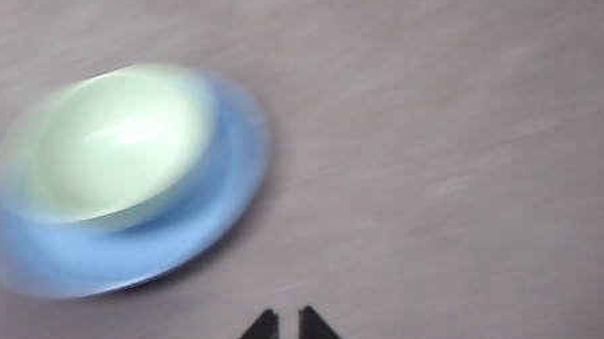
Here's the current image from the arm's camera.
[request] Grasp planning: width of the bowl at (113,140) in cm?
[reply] 18.2 cm.
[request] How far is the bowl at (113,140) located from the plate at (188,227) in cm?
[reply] 10.4 cm.
